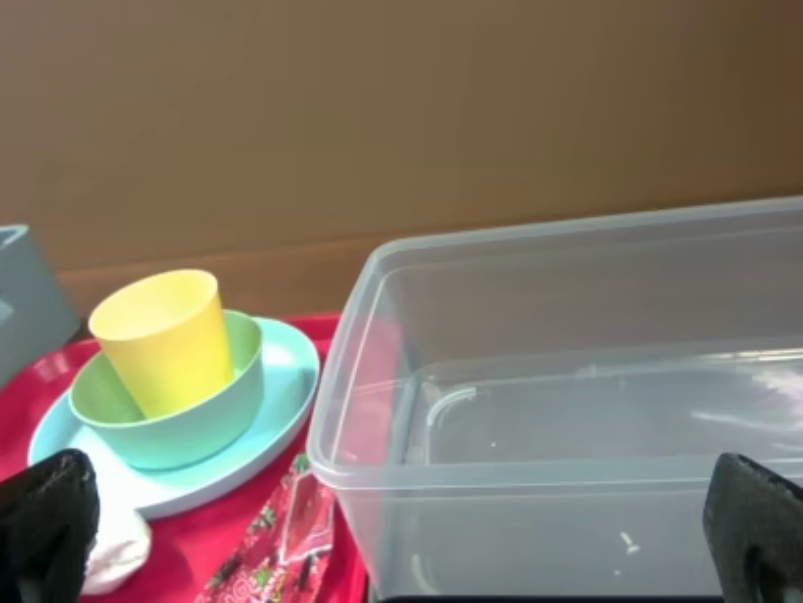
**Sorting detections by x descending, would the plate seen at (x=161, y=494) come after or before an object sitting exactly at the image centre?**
after

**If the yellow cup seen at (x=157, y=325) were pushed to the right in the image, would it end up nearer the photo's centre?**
yes

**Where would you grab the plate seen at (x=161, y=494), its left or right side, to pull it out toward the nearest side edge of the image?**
left

